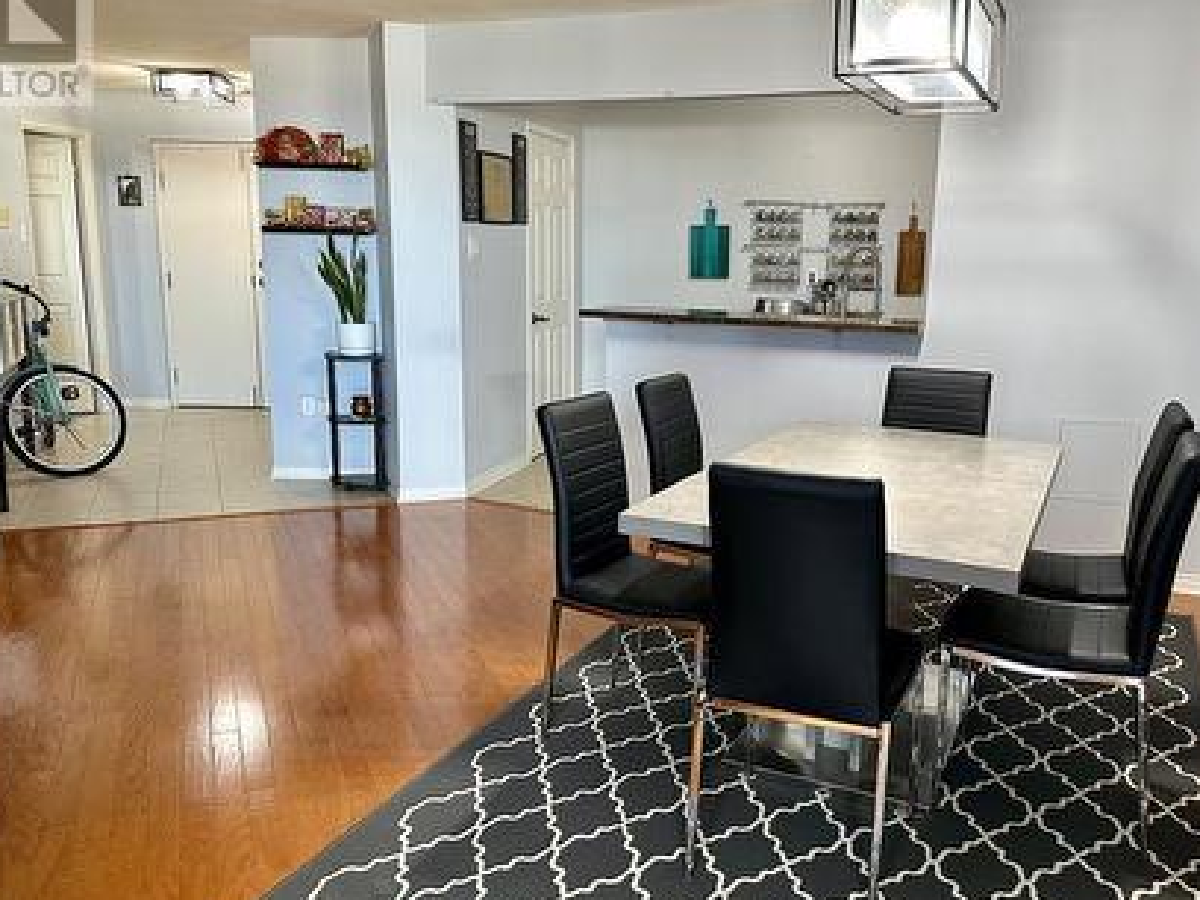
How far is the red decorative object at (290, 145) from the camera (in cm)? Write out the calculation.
Endpoints: (255, 145), (317, 146)
Physical size: about 31.3 cm
Size in the image = sqrt((317 - 255)^2 + (146 - 145)^2) = 62 px
Focal length: about 1020 px
Distance = focal length * physical size / size in the image = 1020 * 31.3 / 62 = 514.9 cm
